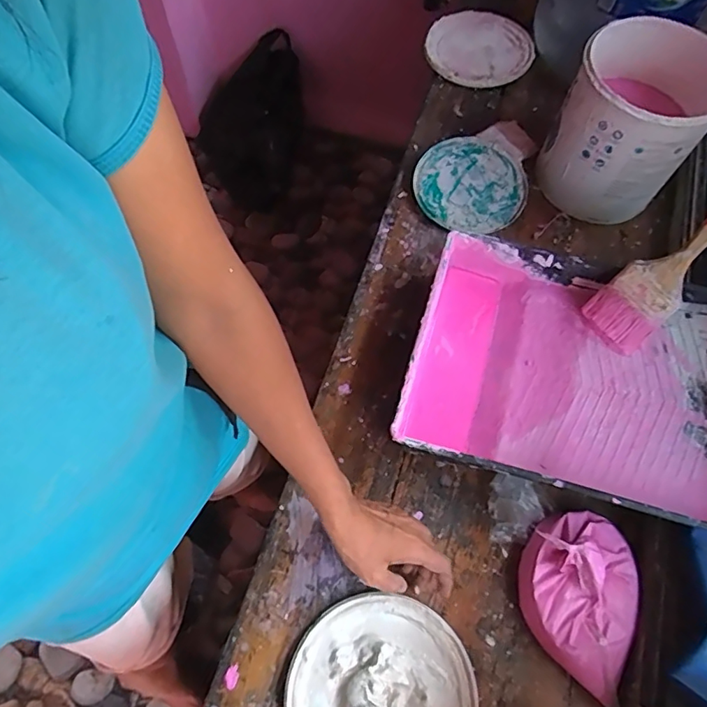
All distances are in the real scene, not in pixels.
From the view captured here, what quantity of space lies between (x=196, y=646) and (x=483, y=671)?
0.818 m

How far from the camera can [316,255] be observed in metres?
1.554

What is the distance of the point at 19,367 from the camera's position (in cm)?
19.3

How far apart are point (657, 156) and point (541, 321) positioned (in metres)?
0.243

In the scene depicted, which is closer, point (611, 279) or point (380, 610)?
point (380, 610)

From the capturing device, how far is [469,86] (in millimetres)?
848

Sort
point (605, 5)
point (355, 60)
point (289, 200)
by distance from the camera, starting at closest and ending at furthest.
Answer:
point (605, 5)
point (355, 60)
point (289, 200)

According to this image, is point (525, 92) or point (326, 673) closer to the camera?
point (326, 673)

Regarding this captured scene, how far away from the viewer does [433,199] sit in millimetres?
742

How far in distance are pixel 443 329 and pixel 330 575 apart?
1.055ft

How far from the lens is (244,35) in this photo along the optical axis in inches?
56.89

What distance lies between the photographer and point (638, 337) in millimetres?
597

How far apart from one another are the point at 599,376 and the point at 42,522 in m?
0.559

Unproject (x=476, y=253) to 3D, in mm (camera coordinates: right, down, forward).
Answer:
(155, -125, 650)

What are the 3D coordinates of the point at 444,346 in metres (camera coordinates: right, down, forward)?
(0.113, -0.008, 0.640)

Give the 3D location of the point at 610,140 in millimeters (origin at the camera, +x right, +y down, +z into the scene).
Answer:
(311, -259, 627)

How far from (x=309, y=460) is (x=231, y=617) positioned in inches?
38.55

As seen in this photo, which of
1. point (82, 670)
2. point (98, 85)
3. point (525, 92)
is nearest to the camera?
point (98, 85)

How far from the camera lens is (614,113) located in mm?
596

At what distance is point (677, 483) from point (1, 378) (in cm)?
59.1

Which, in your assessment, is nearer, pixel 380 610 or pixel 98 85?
pixel 98 85

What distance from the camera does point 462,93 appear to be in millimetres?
848

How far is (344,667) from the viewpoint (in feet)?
1.634
